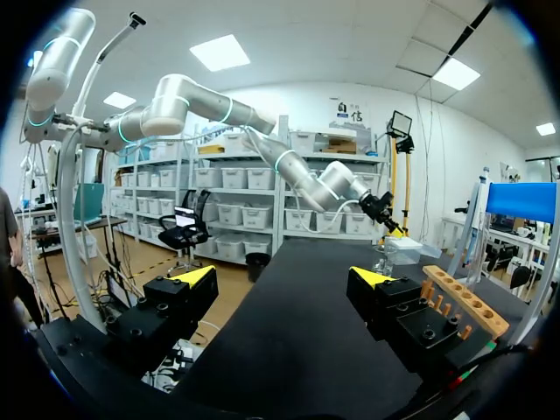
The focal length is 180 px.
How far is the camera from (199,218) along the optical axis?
169.1cm

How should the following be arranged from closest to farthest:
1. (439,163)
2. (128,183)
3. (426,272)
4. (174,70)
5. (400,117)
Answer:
1. (426,272)
2. (400,117)
3. (174,70)
4. (439,163)
5. (128,183)

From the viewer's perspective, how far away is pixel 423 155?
2.04 metres

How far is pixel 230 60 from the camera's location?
175.6 cm

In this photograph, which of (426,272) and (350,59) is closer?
(426,272)

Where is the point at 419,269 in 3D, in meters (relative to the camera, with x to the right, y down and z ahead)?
(0.420, 0.200, 0.431)

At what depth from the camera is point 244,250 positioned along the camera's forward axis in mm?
2130

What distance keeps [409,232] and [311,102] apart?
7.518ft

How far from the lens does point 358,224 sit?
5.982 ft

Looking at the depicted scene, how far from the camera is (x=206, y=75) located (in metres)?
2.09

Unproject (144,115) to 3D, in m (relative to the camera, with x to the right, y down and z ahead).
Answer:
(-0.394, -0.253, 0.368)

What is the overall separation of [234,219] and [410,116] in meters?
2.86

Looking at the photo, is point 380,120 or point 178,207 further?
point 380,120

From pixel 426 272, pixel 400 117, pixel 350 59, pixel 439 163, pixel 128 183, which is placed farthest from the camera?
pixel 128 183

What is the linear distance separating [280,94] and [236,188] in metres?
1.55

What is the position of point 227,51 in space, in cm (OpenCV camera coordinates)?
(-67.1, -181.5, 155.2)

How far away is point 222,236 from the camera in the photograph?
7.322 feet

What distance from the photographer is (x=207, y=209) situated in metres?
2.09

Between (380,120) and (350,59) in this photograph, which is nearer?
(350,59)

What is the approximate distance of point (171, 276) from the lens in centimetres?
164.6

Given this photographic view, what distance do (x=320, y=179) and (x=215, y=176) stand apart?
1.74 meters

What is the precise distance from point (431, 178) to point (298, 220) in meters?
2.07

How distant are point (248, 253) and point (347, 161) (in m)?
1.60
